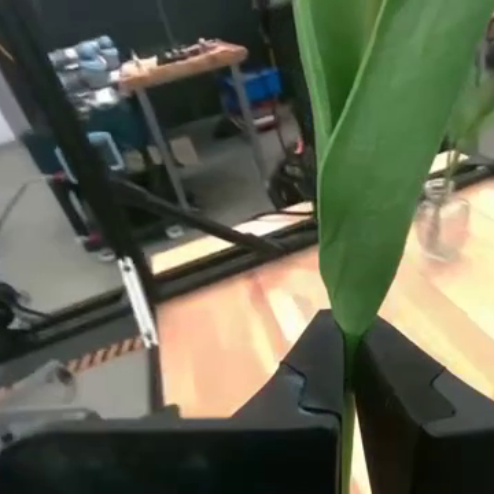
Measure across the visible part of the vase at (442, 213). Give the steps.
Physical size ~ 13.4 cm
Edge pixels: (437, 260), (447, 179)
Size in the image = sqrt((447 - 437)**2 + (260 - 179)**2) = 82 px
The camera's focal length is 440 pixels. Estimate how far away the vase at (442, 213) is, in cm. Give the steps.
Distance from the camera = focal length * physical size / size in the image = 440 * 13.4 / 82 = 71.9 cm
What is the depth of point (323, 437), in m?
0.034
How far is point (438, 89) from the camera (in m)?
0.071
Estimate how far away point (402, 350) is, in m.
0.081
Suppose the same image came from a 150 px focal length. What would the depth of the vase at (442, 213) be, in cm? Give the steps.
Distance from the camera = focal length * physical size / size in the image = 150 * 13.4 / 82 = 24.5 cm
